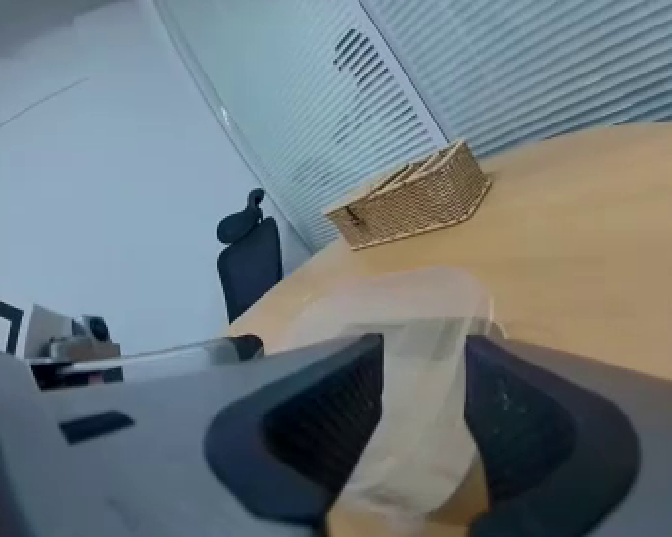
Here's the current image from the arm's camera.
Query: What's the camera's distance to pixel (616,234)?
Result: 17.2 centimeters.
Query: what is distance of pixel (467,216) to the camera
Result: 38.3 centimeters.
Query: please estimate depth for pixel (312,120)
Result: 90.6 centimeters.
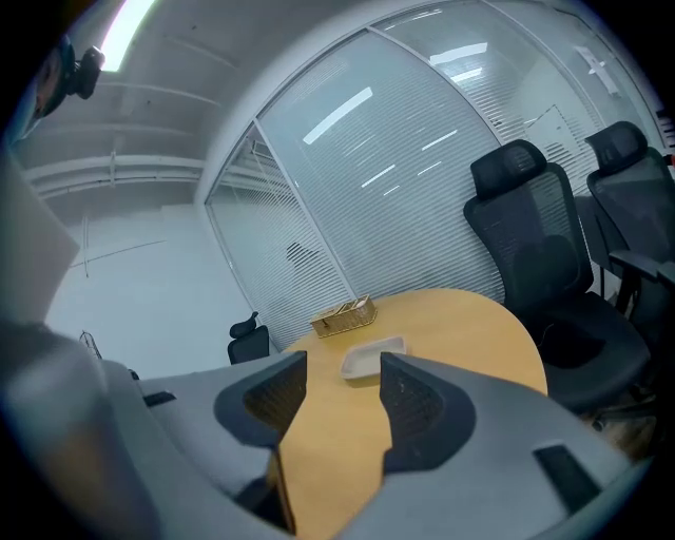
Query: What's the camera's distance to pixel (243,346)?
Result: 109.1 centimeters.
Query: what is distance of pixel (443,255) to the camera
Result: 69.5 centimeters.
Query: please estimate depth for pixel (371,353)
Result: 39.9 centimeters.
